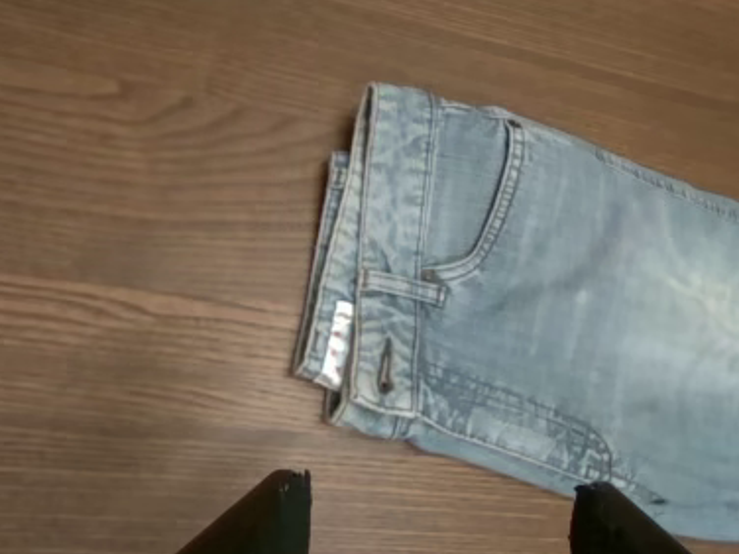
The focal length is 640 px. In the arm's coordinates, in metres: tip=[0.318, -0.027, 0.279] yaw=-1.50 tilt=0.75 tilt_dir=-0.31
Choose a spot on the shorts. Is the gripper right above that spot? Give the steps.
Shorts: at (582, 325)
Spot straight below the gripper: (271, 446)
Error right in the image ≈ 0.184 m
Error up in the image ≈ 0.077 m
Image right, in the arm's axes = (cos(yaw), sin(yaw)) = (cos(-1.50), sin(-1.50)) = (0.071, -0.997)
Image up, in the arm's axes = (-sin(yaw), cos(yaw)) = (0.997, 0.071)
Move = error right × image right + error up × image up = 0.184 × (0.071, -0.997) + 0.077 × (0.997, 0.071) = (0.090, -0.178) m
Target = tip + move = (0.318, -0.027) + (0.090, -0.178) = (0.408, -0.205) m
Length of the move = √(0.090² + (-0.178)²) = 0.199 m
Lined up (within 0.02 m)? 0.199 ≥ 0.02, so no
